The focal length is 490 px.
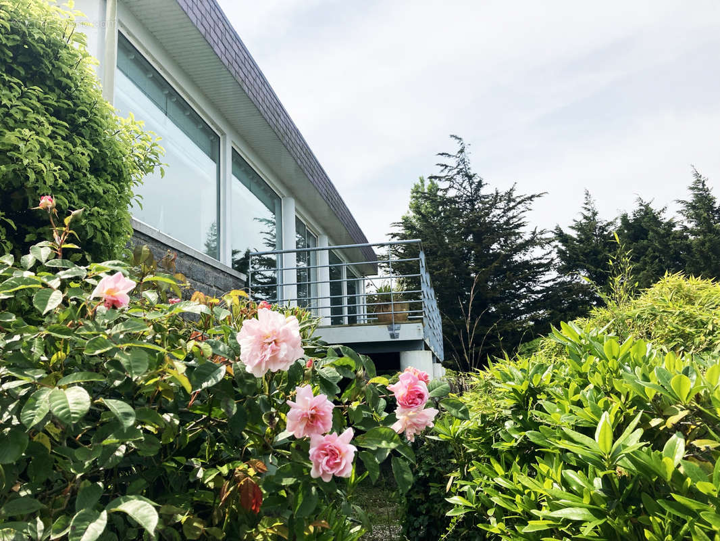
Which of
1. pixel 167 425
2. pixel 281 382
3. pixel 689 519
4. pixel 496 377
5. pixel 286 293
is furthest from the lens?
pixel 286 293

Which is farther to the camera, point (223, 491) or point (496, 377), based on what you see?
point (496, 377)

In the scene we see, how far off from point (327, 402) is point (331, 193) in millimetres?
9154

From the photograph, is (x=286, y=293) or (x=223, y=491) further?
(x=286, y=293)

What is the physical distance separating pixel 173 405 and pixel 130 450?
15 cm

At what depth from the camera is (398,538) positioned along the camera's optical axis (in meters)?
3.44

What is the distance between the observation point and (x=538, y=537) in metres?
1.49

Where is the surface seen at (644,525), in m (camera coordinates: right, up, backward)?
(0.72, -0.64, -1.24)

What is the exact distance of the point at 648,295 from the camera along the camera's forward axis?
337 cm

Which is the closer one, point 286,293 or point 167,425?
point 167,425

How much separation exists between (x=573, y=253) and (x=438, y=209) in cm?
626

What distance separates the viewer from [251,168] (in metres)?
7.69

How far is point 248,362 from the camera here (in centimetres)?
126

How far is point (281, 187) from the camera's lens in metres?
9.01

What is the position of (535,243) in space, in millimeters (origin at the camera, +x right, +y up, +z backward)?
(6791, 1060, -19062)

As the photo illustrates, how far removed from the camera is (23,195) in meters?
2.61

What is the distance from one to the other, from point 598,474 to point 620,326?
1935 mm

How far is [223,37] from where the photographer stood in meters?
5.36

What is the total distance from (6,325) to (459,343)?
17.0 m

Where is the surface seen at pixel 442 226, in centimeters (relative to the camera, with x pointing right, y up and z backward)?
(333, 175, -1981)

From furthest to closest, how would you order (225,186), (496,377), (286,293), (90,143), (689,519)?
(286,293), (225,186), (90,143), (496,377), (689,519)

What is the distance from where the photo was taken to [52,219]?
5.61 ft

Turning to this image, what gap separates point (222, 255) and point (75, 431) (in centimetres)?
524
